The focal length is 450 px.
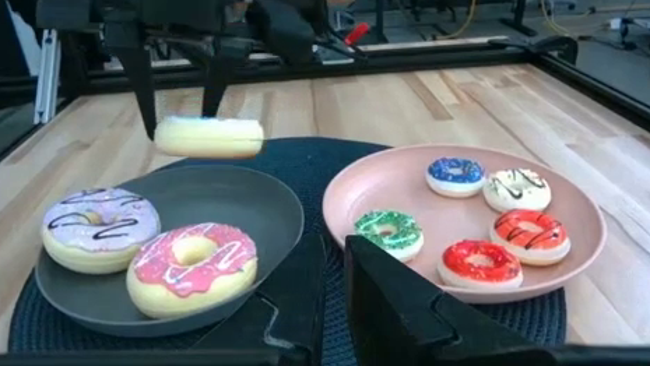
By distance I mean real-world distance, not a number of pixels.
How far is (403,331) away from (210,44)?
28.7 cm

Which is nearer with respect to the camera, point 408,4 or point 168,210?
point 168,210

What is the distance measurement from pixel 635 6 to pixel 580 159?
12.377 feet

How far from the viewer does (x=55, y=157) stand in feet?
1.738

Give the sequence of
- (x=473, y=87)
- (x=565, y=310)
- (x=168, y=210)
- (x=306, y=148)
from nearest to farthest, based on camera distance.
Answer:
(x=565, y=310) → (x=168, y=210) → (x=306, y=148) → (x=473, y=87)

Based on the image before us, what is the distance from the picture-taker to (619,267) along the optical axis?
306 millimetres

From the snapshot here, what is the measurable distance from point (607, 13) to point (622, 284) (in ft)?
12.727

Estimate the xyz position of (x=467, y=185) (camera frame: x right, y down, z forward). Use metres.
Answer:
(0.114, 0.002, 0.370)

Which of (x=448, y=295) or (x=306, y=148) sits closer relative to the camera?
(x=448, y=295)

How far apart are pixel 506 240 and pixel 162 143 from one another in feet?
0.821

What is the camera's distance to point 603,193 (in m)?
0.392

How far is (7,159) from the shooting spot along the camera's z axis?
53.5cm

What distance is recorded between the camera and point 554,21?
3.408 meters

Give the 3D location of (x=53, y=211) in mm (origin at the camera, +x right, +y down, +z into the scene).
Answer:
(-195, 21, 313)

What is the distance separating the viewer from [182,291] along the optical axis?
26.0cm

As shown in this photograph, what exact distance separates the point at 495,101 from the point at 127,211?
1.595 feet

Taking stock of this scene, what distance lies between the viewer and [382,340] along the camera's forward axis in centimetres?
7.8

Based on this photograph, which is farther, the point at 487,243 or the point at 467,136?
the point at 467,136

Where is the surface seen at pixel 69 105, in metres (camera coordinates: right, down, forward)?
(-0.427, -0.129, 0.730)

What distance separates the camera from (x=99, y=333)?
0.268 m

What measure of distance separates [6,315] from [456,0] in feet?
11.050

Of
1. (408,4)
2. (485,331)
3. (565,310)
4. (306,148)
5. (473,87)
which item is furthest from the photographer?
(408,4)

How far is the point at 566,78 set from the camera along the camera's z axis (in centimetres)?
67.1
